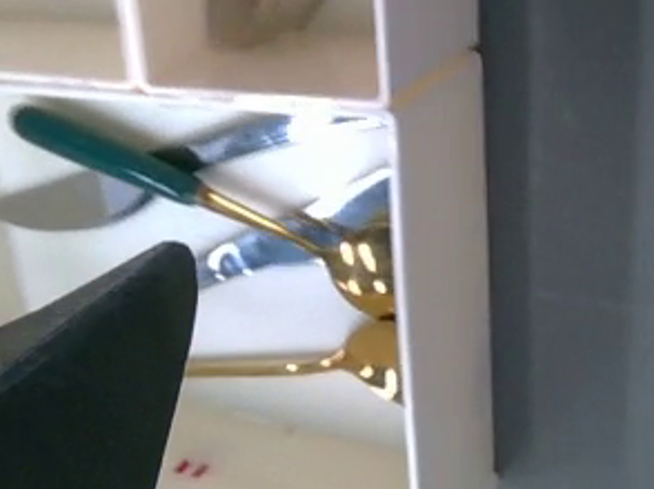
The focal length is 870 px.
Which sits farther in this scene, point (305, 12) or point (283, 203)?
point (283, 203)

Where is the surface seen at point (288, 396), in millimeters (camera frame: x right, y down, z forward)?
(-14, 59, 357)

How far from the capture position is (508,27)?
25.6 centimetres

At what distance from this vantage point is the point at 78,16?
32.9cm

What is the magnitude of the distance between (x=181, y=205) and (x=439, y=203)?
0.132 meters

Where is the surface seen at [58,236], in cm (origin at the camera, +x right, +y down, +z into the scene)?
(-11.0, -0.4, 38.1)

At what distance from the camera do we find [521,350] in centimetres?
30.1

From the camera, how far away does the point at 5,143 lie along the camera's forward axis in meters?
0.374

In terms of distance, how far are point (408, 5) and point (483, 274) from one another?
0.371ft

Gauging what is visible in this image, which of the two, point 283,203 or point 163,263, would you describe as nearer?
point 163,263

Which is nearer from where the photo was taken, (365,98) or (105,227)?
(365,98)

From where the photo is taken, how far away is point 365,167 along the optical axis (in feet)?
0.972

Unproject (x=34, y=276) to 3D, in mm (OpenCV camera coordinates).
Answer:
(-125, 13, 399)

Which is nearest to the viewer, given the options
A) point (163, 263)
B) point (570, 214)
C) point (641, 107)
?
point (163, 263)

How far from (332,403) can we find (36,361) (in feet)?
0.838

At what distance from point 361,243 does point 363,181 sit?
0.83 inches

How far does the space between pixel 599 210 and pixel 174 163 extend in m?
0.155

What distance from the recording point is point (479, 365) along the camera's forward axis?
11.57 inches

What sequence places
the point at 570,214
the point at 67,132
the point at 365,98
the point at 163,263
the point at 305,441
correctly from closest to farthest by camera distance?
the point at 163,263 < the point at 365,98 < the point at 570,214 < the point at 67,132 < the point at 305,441

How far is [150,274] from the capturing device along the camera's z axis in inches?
5.20

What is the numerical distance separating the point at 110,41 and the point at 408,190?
13.0cm

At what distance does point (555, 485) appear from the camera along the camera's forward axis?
318mm

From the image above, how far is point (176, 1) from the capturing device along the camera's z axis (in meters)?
0.241
